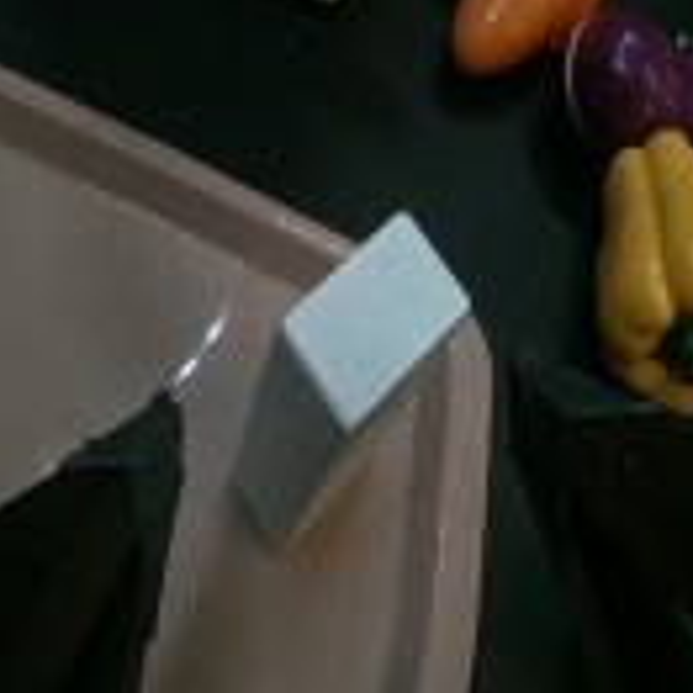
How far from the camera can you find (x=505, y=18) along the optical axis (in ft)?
0.909

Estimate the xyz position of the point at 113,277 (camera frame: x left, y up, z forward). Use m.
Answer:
(0.067, 0.015, 0.237)

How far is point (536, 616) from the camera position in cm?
23.6

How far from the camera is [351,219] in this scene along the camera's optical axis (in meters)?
0.265

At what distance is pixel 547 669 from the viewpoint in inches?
9.13

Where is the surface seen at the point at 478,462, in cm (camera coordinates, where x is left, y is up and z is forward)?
(-3.6, -2.4, 23.0)

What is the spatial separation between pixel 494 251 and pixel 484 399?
0.164 ft

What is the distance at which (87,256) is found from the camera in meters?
0.237

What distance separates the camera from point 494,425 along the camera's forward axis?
0.252 m

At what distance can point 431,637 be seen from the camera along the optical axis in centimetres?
21.1

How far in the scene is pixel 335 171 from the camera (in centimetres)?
26.9

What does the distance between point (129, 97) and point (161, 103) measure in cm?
1.0

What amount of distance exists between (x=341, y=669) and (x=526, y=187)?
0.137 meters

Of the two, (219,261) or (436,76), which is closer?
(219,261)

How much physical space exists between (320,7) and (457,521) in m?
0.146

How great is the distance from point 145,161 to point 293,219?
4.5 centimetres

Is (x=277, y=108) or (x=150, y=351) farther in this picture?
(x=277, y=108)

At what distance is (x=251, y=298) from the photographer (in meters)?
0.244

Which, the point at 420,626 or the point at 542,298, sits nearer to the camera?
the point at 420,626

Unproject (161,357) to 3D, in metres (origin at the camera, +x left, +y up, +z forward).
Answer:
(0.052, -0.002, 0.233)

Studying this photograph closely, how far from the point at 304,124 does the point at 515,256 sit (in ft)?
0.253
